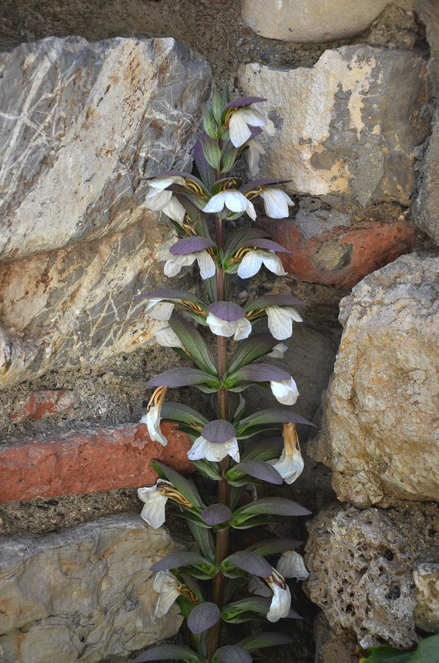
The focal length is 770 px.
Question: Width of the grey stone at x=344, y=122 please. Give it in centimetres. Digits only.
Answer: 15.2

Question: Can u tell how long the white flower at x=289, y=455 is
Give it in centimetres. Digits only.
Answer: 4.6

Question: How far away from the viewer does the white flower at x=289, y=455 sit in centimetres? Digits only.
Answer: 60.2

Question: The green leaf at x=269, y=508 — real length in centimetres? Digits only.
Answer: 6.0

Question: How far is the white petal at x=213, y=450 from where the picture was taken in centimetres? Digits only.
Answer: 55.7

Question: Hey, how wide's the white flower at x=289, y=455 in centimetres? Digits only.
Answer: 2.6

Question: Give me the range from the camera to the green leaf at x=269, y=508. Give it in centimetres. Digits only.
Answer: 60.2

